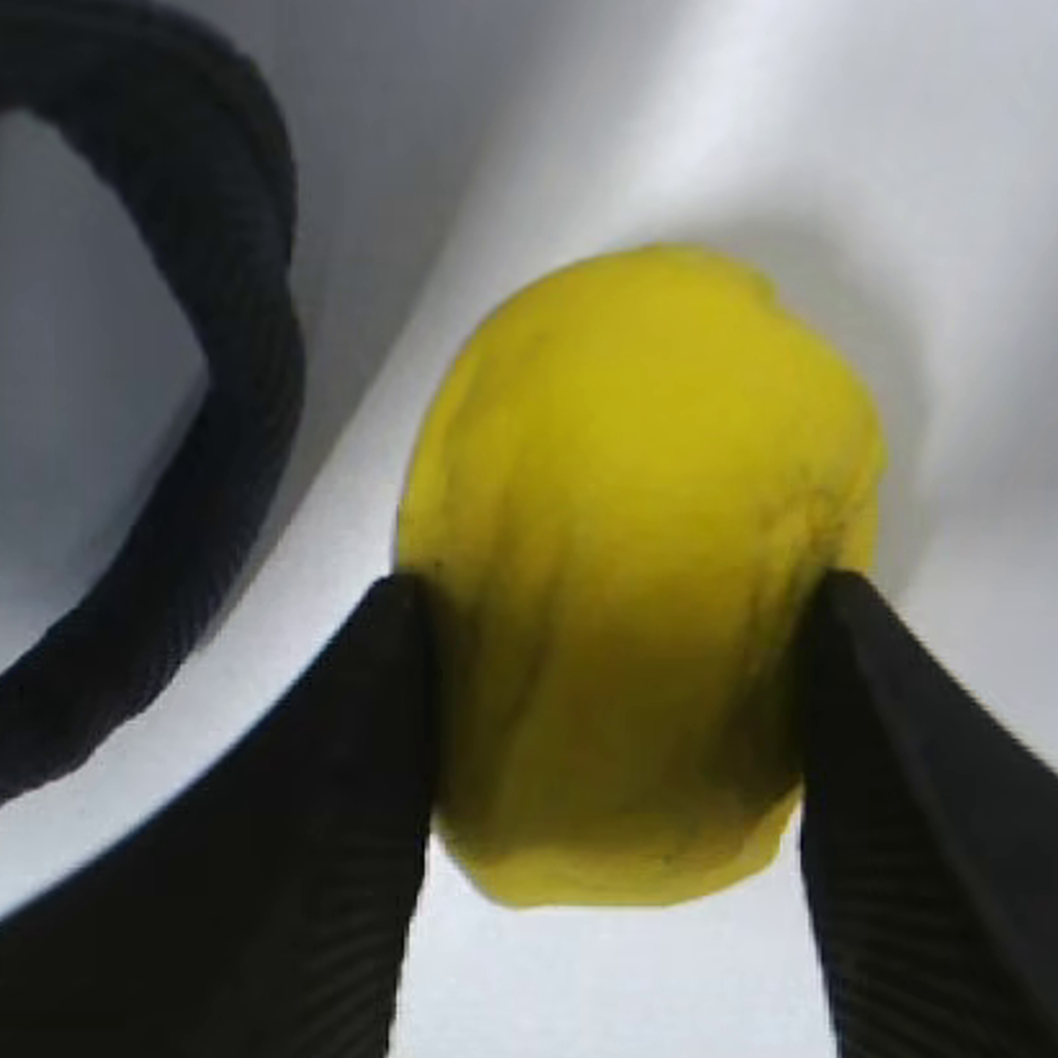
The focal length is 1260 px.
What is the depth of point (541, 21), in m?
0.147
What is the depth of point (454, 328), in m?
0.159
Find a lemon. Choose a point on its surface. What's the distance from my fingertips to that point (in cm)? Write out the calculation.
Where the fingertips would meet: at (613, 660), depth ≈ 12.1 cm
Lemon: at (631, 601), depth ≈ 10.7 cm
Ahead = object depth - fingertip depth = 10.7 - 12.1 = -1.4 cm
Right of the fingertips ≈ 0.2 cm
Down from the fingertips ≈ -0.8 cm
Straight-line distance = √(ahead² + right² + down²) = √((-1.4)² + 0.2² + (-0.8)²) = 1.6 cm
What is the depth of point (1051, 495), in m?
0.148
